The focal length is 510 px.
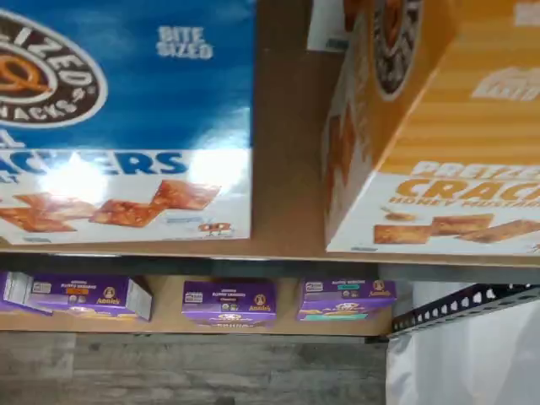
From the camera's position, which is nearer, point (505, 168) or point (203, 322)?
point (505, 168)

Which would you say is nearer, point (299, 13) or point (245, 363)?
point (299, 13)

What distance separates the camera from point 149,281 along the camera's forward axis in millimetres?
951

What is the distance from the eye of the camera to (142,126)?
0.552 ft

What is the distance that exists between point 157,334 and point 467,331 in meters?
0.586

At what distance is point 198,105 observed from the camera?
15.6 cm

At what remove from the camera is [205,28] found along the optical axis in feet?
0.402

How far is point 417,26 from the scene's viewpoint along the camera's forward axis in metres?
0.134

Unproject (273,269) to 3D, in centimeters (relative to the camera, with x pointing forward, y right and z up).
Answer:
(34.5, -0.2, -3.9)

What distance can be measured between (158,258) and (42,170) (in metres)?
0.144

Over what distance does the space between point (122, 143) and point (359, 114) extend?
0.092 m

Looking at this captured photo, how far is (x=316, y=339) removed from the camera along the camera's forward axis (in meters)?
0.998

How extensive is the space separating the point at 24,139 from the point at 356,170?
0.126 m

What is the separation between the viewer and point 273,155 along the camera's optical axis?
1.079 ft

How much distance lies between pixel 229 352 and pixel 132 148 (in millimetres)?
857

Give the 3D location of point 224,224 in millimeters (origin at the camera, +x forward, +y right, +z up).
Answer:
(278, -29, -7)

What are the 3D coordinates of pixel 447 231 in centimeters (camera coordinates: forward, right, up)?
(25.9, 8.6, -1.0)

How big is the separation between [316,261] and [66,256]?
161 mm

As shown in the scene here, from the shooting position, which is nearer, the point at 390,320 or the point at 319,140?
the point at 319,140

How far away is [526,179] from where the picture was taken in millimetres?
190

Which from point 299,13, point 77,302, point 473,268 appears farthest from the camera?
point 77,302

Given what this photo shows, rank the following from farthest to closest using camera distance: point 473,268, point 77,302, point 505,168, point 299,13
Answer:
1. point 77,302
2. point 299,13
3. point 473,268
4. point 505,168

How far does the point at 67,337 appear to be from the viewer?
0.984m
